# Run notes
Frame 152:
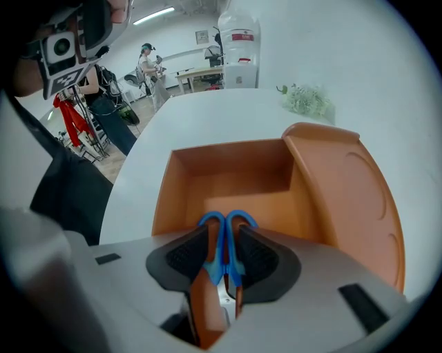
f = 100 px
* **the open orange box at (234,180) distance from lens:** 5.5 inches
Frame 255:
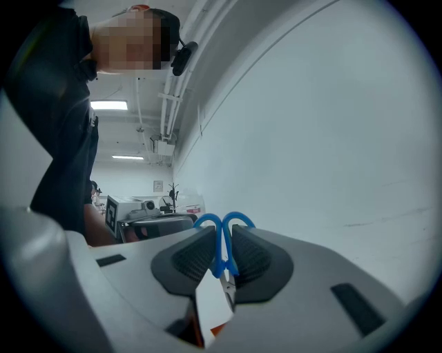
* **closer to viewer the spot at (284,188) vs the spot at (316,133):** The spot at (316,133)
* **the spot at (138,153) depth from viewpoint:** 118.5 inches
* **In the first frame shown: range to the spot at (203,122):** 8.9 inches
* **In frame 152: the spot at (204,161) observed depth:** 4.7 inches
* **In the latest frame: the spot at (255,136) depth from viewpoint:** 23.1 inches
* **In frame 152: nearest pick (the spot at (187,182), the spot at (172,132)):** The spot at (187,182)
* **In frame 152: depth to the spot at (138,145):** 8.0 inches
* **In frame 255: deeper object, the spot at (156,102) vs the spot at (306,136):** The spot at (156,102)
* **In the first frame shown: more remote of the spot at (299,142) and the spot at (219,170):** The spot at (219,170)
